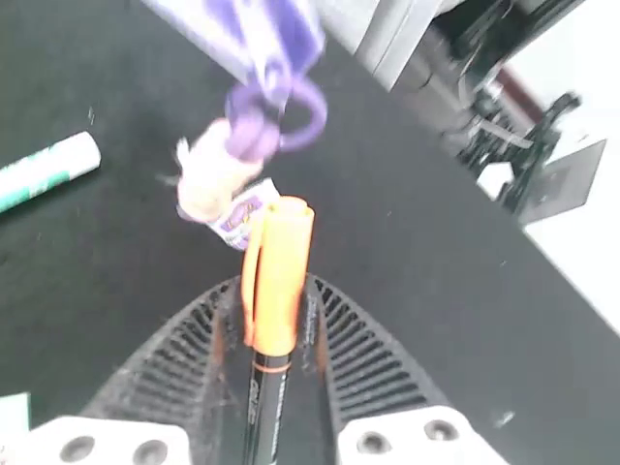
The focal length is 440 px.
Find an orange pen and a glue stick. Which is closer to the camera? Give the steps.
Orange pen: pixel (278, 291), depth ~ 11.8 cm
Glue stick: pixel (72, 157), depth ~ 29.2 cm
Compare the depths: 11.8 < 29.2
Closer to the camera: orange pen
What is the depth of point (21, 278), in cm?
26.6
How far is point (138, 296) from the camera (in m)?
0.287
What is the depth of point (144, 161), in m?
0.315
